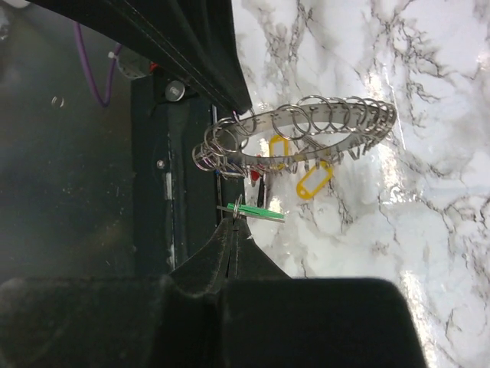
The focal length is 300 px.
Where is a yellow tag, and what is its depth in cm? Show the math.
Location: (315, 179)
Opposite edges: (306, 173), (321, 187)
Apparent size = sqrt((321 - 306)^2 + (187 - 173)^2) = 21 px
Real size: about 2.3 cm
Depth = focal length * real size / apparent size = 300 * 2.3 / 21 = 32.9 cm
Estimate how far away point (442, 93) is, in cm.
30.4
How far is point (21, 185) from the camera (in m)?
0.495
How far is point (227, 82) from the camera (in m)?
0.143
